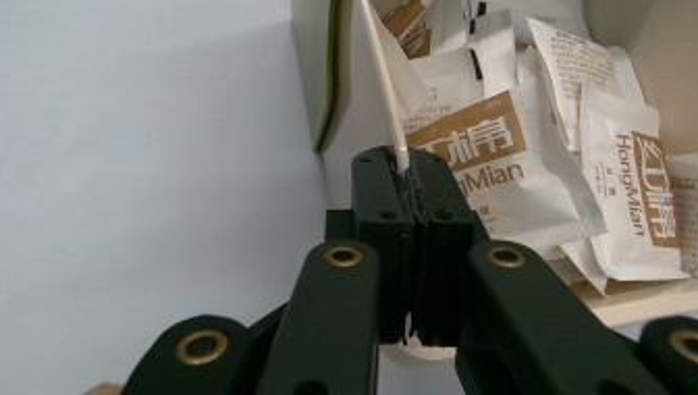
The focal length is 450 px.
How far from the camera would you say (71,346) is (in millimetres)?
170

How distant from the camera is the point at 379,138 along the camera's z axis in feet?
0.39

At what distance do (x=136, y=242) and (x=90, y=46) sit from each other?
0.14m

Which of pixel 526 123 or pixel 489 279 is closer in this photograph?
pixel 489 279

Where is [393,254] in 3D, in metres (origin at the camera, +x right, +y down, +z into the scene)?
(0.008, 0.010, 0.081)

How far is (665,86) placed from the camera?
176 millimetres

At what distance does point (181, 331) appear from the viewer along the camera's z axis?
0.201 ft

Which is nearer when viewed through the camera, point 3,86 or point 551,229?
point 551,229

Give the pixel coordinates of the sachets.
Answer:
(491, 156)

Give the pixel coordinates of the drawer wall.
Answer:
(374, 44)

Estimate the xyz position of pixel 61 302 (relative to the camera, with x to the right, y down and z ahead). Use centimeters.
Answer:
(-11.3, 4.1, 17.8)

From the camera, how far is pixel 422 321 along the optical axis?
0.281 feet

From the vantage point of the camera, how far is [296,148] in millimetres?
233

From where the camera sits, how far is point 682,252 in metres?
0.17

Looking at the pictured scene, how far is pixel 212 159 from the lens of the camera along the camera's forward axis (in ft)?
0.73

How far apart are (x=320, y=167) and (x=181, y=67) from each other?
0.350 ft

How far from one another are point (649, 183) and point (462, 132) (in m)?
0.08

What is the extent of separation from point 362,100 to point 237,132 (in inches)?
4.66

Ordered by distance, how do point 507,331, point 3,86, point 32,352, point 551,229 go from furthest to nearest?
point 3,86, point 32,352, point 551,229, point 507,331
